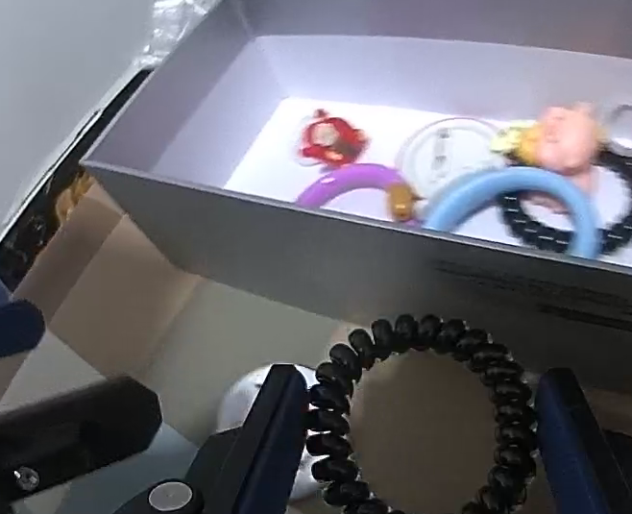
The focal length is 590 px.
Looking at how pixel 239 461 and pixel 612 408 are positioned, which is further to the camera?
pixel 612 408

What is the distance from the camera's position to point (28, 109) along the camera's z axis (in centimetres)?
92.8

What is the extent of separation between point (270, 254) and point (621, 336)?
0.096m

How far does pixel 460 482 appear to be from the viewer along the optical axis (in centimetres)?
14.8

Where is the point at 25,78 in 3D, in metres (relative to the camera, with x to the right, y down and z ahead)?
(-0.513, -0.293, 0.903)

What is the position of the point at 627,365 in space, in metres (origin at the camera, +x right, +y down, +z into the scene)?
(0.074, 0.027, 0.127)

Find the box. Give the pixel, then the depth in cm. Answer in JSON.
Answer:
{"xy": [563, 301], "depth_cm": 11.6}

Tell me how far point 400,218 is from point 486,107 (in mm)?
57

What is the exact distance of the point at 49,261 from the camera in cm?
26.6

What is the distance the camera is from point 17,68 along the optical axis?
883 millimetres

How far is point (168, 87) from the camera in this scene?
209 millimetres

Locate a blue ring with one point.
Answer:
[505,200]

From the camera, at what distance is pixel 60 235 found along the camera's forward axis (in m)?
0.273

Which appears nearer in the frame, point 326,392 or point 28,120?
point 326,392

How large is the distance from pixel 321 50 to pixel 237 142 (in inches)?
2.05

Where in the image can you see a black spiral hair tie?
(505, 378)

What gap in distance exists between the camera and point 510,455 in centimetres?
11.2

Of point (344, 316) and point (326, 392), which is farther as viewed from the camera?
point (344, 316)

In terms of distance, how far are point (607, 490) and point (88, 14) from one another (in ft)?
3.577

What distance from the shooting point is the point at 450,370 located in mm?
167
